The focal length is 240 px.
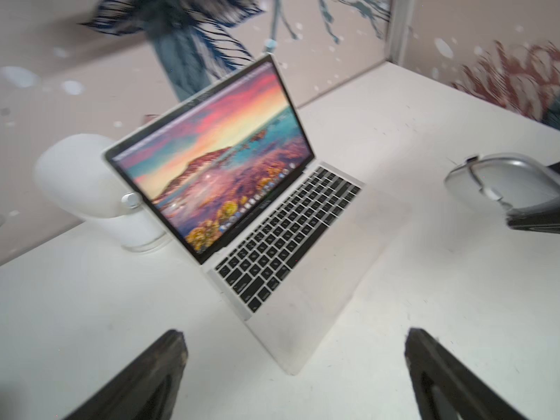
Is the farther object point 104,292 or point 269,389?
point 104,292

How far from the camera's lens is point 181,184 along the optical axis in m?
0.36

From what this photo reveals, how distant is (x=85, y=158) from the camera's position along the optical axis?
1.257 feet

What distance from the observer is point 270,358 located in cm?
31.4

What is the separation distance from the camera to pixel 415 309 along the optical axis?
1.019 ft

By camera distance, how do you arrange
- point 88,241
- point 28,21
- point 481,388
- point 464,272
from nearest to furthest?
1. point 481,388
2. point 464,272
3. point 28,21
4. point 88,241

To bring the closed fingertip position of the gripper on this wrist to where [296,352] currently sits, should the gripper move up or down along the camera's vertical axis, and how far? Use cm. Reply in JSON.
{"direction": "down", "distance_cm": 12.5}

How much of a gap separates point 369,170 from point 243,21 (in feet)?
1.29

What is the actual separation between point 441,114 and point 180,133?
0.56 meters

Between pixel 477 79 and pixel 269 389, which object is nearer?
pixel 269 389

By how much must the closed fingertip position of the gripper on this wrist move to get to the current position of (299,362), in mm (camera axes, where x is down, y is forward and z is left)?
(133, 207, -19)

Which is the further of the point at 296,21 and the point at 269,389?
the point at 296,21

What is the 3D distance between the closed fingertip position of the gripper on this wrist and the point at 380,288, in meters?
0.28

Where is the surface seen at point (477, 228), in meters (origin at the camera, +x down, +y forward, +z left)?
(0.028, 0.356, -0.317)

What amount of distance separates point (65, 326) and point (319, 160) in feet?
1.67

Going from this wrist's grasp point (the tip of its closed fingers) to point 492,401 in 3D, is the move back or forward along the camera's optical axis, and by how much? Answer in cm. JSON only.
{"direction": "back", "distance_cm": 3.8}

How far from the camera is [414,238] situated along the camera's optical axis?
0.37m

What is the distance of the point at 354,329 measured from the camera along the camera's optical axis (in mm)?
313

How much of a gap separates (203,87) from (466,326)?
2.008 ft

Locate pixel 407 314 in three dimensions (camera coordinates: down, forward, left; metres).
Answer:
(0.133, 0.310, -0.174)

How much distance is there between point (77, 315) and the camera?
0.40 metres

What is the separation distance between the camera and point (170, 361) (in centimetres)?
8.9

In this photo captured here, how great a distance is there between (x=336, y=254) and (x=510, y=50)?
2.010 ft

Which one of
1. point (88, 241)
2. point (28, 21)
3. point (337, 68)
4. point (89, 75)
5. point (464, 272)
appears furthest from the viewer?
point (337, 68)

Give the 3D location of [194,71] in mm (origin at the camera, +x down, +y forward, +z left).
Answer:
(-270, 501, 175)

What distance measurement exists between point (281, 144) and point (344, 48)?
16.77 inches

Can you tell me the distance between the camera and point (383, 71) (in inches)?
26.44
